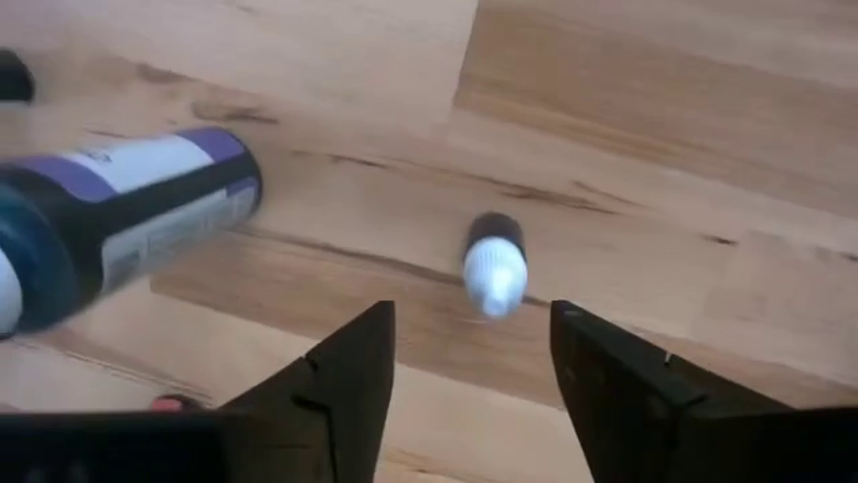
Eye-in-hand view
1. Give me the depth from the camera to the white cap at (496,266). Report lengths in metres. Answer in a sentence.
From the viewpoint of this photo, the white cap at (496,266) is 0.12 metres away.
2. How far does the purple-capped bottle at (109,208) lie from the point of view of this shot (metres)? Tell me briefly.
The depth of the purple-capped bottle at (109,208) is 0.09 metres.
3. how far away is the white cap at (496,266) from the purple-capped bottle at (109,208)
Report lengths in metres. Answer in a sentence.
Measured in 3D, the distance from the purple-capped bottle at (109,208) to the white cap at (496,266) is 0.09 metres.
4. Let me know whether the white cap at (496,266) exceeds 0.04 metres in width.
Nope
